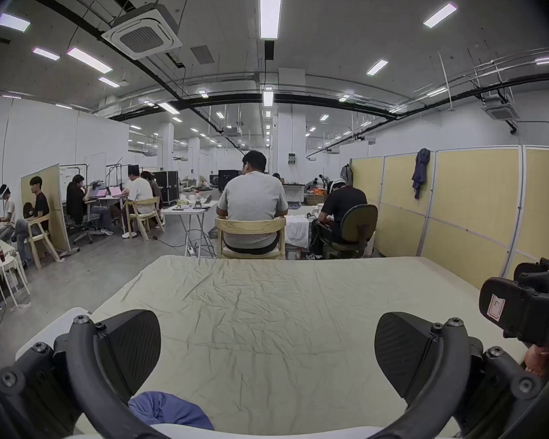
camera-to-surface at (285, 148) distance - 6.38 metres
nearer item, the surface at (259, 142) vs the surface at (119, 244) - the surface at (119, 244)
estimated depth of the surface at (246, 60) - 4.90 metres
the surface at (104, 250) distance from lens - 2.16 metres
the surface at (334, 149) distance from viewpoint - 7.16 metres
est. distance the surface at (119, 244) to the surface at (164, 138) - 5.41 metres
